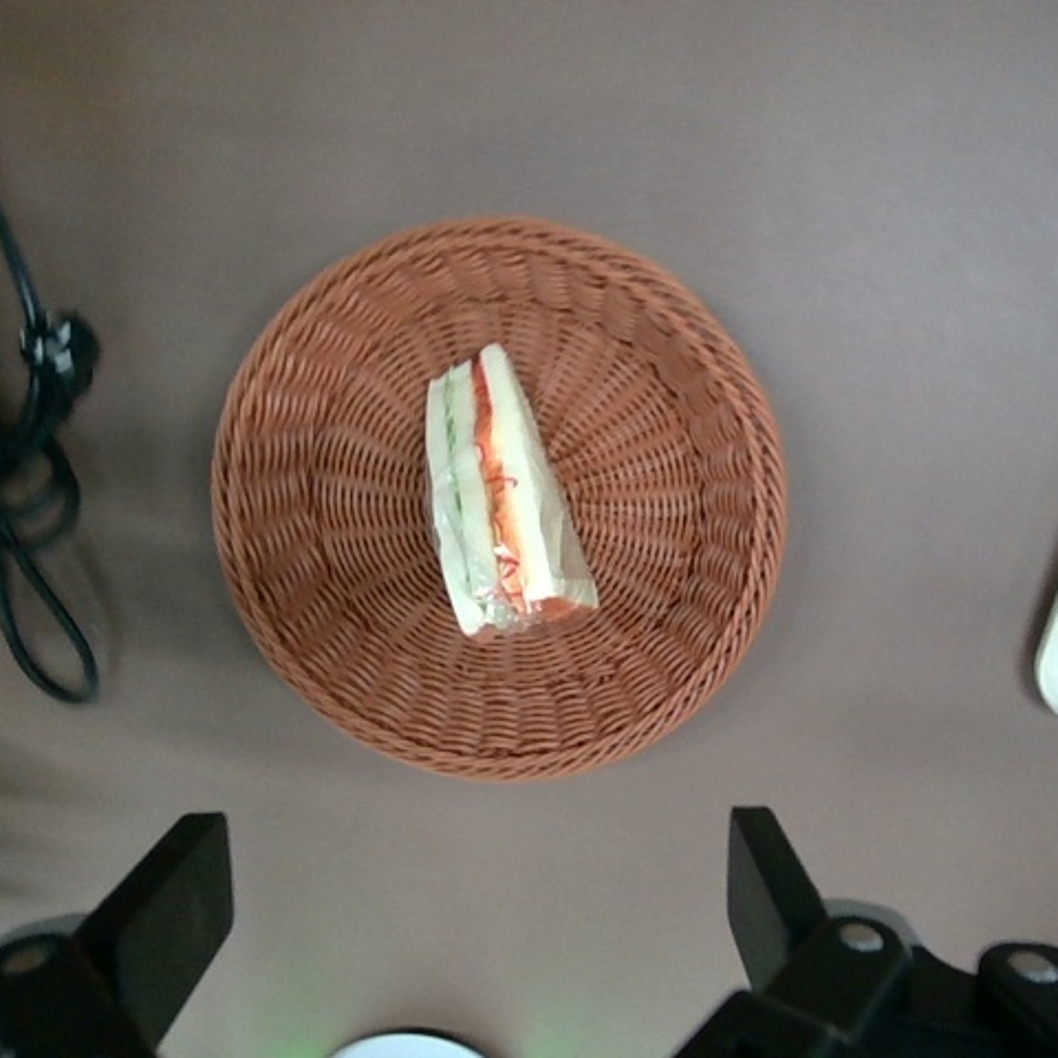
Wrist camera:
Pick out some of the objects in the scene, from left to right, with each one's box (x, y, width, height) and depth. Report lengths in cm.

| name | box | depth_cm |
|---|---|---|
| brown wicker basket | [214, 218, 573, 562] | 46.3 |
| wrapped sandwich | [425, 344, 172, 293] | 37.7 |

